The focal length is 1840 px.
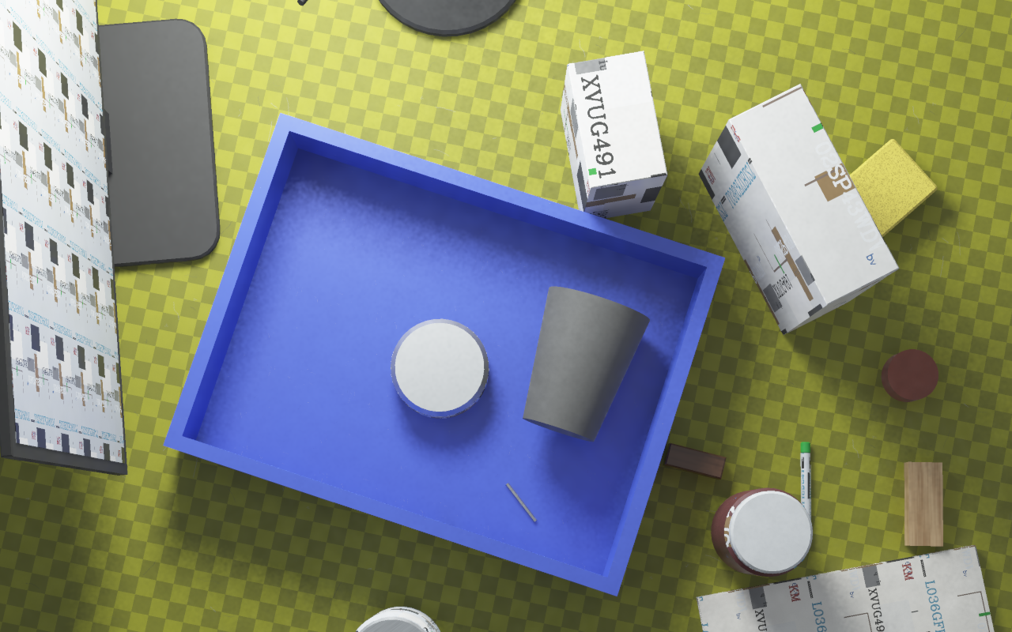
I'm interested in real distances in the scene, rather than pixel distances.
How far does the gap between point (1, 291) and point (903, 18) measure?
34.49 inches

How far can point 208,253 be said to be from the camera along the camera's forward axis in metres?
1.634

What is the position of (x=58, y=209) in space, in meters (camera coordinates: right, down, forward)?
(-0.331, -0.079, 1.365)

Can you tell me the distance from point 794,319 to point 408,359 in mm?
332

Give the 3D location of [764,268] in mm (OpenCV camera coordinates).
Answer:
(221, -41, 1573)

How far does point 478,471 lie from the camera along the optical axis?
5.307 ft

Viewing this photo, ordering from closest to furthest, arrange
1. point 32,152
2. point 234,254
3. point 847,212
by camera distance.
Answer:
point 32,152 < point 847,212 < point 234,254

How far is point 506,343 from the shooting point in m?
1.631

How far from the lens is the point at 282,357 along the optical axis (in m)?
1.628

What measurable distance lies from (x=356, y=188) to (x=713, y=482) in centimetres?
41.0

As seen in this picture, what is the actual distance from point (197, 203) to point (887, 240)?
0.615 meters

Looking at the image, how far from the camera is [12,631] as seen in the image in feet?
5.256

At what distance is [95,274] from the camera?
147.6cm

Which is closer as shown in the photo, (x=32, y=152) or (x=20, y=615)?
(x=32, y=152)

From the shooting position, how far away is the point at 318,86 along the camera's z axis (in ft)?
5.447

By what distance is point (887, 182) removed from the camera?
1.623 metres

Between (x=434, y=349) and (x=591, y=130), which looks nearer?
(x=591, y=130)

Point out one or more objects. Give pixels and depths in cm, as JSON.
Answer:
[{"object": "block", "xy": [694, 461], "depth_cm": 160.2}, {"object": "jar", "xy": [762, 532], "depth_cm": 149.6}]
